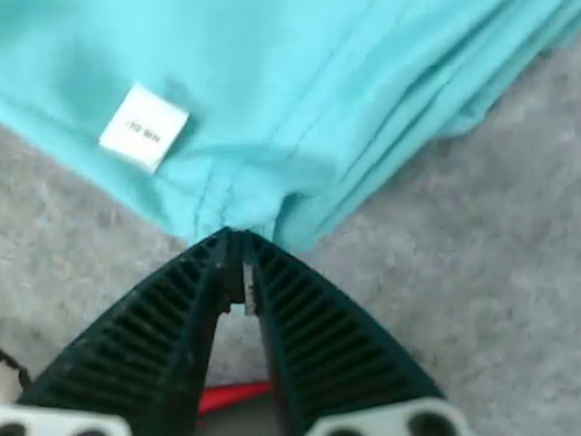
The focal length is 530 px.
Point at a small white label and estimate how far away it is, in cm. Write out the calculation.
Location: (143, 126)
Endpoints: (115, 112), (171, 145)
Span in pixels = √((171 − 115)² + (145 − 112)²) = 65 px
Real span ≈ 1.9 cm
Depth = focal length × real span ÷ span in pixels = 530 × 1.9 ÷ 65 = 15.5 cm
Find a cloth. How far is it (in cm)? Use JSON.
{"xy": [274, 21], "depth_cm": 13.3}
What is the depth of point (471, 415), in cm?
21.1
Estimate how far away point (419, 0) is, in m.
0.122
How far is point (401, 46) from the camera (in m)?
0.125
